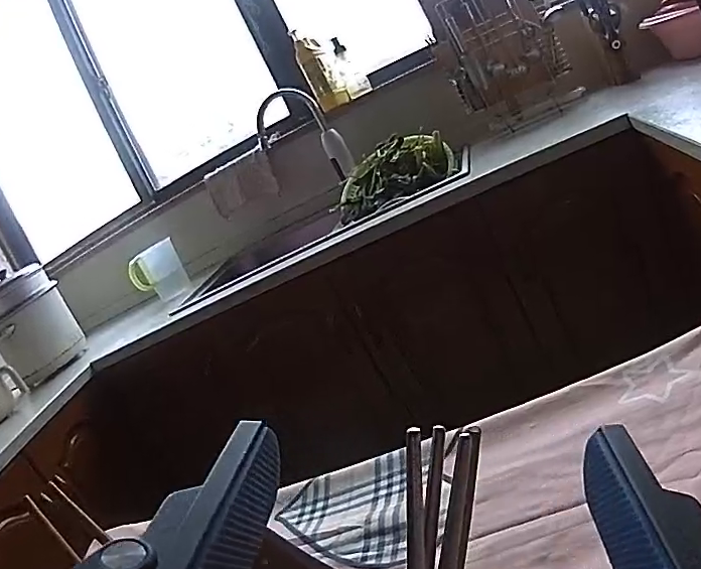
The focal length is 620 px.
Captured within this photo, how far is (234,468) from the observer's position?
103mm

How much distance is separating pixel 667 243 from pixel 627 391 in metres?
0.838

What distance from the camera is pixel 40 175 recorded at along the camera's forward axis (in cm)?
222.1

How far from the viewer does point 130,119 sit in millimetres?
2089

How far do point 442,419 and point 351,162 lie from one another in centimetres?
71.7

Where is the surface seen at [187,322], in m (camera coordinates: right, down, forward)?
(-0.382, 0.090, 1.421)

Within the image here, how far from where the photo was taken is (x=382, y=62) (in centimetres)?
181.6

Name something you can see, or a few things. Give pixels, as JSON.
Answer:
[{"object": "metal chopsticks", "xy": [437, 548]}]

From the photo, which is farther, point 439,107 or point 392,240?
point 439,107

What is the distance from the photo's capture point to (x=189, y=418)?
152.0 centimetres

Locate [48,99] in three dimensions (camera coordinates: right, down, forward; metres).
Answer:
(-1.172, -0.691, 2.103)

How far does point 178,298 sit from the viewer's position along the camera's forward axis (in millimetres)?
1691

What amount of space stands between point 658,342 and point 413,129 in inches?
34.71

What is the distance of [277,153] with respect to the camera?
5.864 feet

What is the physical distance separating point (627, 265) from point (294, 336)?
737mm

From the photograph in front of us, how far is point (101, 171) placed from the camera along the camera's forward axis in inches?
85.18

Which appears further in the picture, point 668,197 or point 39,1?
point 39,1
